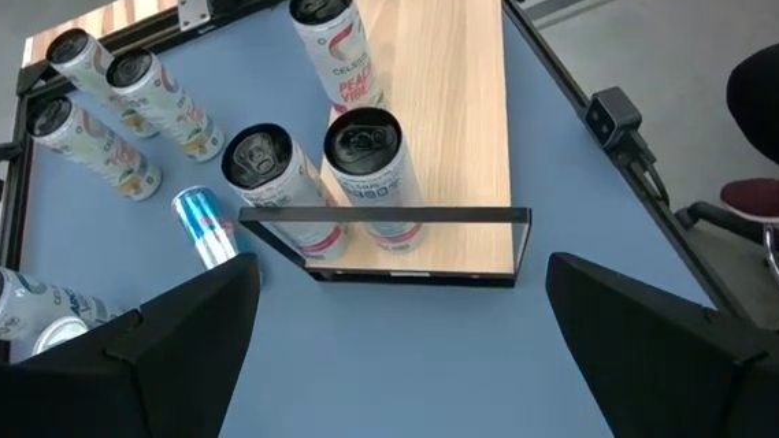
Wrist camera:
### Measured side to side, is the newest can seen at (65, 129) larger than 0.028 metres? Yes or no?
yes

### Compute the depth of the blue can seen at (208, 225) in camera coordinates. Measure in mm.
approximately 472 millimetres

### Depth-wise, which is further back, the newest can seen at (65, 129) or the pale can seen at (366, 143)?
the newest can

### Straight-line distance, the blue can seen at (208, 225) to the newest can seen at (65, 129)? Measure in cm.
approximately 17.0 centimetres

